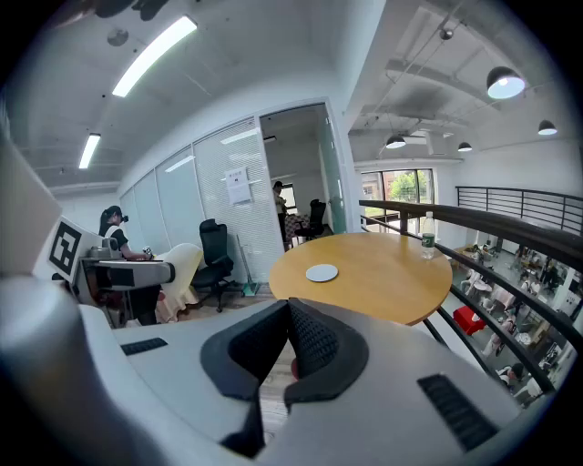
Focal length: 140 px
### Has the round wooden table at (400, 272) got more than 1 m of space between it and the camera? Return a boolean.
False

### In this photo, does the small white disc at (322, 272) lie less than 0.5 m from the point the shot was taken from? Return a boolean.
False

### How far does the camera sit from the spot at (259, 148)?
1.62 m

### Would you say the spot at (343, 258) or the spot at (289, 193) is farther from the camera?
The spot at (289, 193)

